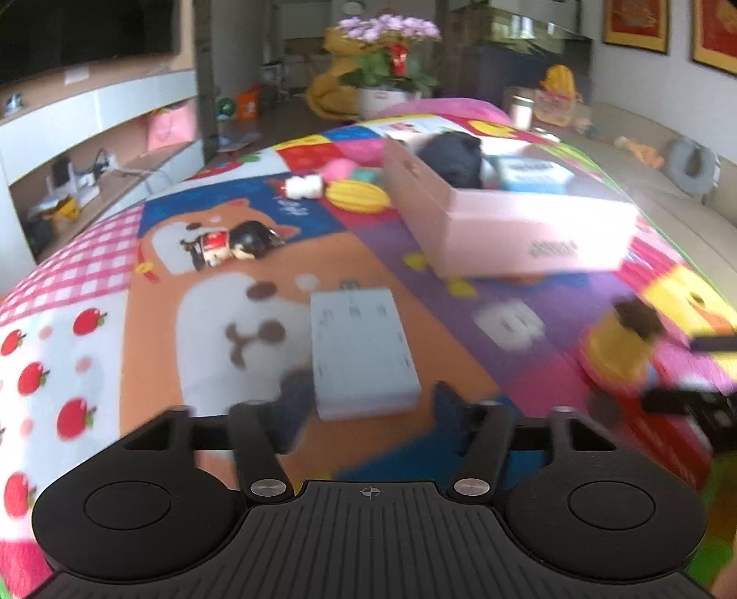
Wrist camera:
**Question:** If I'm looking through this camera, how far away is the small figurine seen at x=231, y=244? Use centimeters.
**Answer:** 24.6

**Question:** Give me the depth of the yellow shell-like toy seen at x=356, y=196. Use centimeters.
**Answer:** 32.4

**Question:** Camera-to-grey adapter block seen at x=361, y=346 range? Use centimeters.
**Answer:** 15.2

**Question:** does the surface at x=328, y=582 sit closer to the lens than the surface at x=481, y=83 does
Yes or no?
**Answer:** yes

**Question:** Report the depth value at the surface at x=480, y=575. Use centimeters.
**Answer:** 3.8

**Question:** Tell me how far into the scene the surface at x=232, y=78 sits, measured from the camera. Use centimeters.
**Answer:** 320.4

